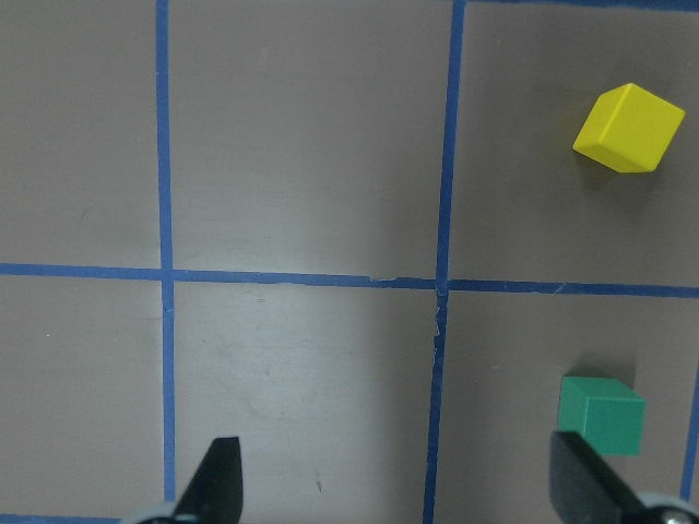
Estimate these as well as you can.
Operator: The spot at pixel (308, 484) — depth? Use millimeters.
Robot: 473 millimeters
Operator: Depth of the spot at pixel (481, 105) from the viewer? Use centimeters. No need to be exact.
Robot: 43 centimeters
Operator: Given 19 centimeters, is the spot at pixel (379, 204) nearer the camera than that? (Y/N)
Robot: N
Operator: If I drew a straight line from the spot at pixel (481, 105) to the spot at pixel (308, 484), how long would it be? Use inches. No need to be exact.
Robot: 15 inches
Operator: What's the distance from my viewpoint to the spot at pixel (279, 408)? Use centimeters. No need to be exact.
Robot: 46 centimeters
